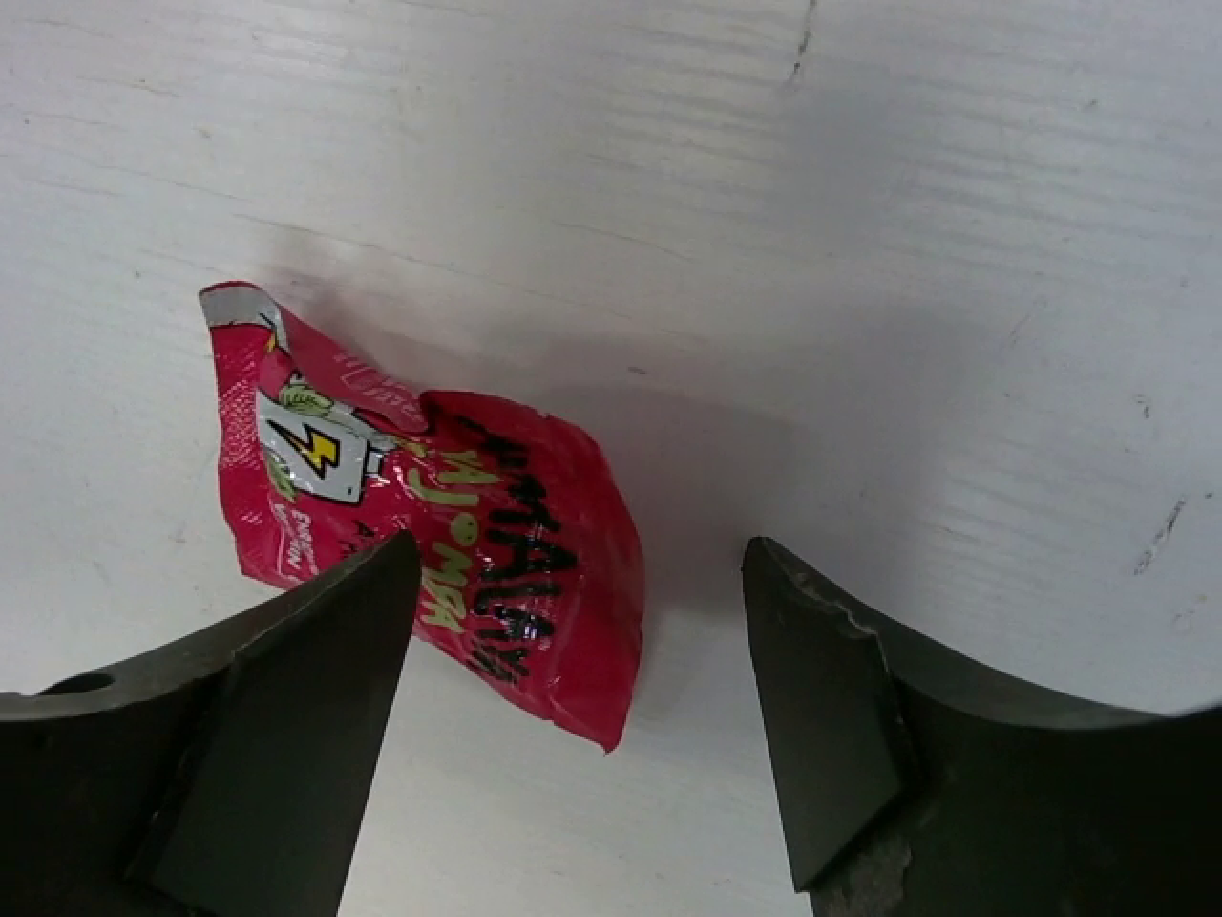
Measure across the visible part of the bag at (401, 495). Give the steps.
True size ~ 9.5 cm
Endpoints: (220, 407), (640, 612)
Size in the image = sqrt((640 - 220)**2 + (612 - 407)**2) = 467 px
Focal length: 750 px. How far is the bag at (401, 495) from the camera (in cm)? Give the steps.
Distance from the camera = focal length * true size / size in the image = 750 * 9.5 / 467 = 15.3 cm
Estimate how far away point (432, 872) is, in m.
0.214
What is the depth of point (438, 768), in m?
0.197
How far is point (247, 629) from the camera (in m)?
0.093
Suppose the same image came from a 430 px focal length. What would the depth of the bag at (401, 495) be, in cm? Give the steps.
Distance from the camera = focal length * true size / size in the image = 430 * 9.5 / 467 = 8.7 cm
